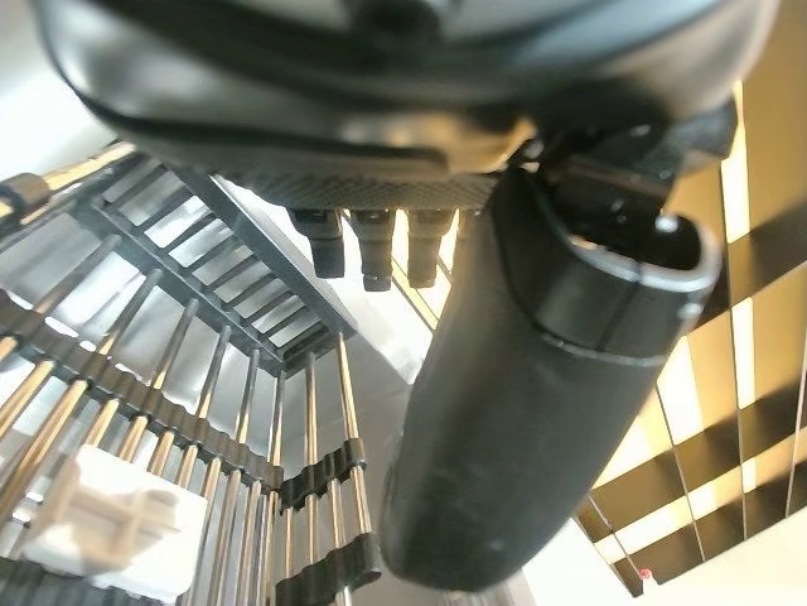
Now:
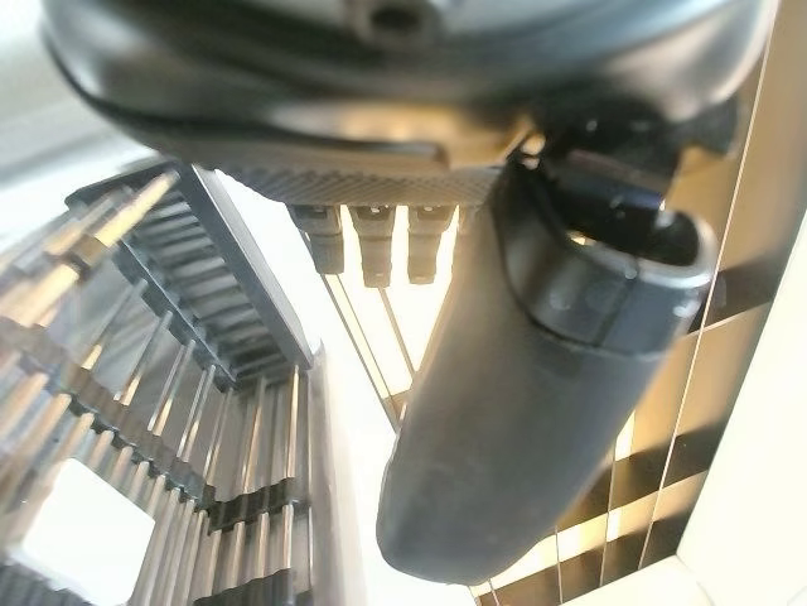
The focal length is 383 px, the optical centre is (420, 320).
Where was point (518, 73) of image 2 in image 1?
on the gripper
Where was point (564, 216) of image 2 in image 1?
on the gripper
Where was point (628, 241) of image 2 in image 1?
on the gripper
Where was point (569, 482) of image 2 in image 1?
on the gripper
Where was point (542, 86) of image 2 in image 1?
on the gripper
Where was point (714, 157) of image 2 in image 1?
on the gripper
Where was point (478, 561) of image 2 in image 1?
on the gripper
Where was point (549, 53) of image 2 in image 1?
on the gripper
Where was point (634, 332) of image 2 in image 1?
on the gripper
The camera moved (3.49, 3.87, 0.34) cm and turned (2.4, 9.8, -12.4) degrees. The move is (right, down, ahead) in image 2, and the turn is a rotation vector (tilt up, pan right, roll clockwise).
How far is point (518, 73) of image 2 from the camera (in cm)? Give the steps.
In image 1: it moves with the camera, so can't triangulate
Depth by eye ≈ 4.7 cm
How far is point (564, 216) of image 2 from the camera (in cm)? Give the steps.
In image 1: it moves with the camera, so can't triangulate
Depth by eye ≈ 5.7 cm
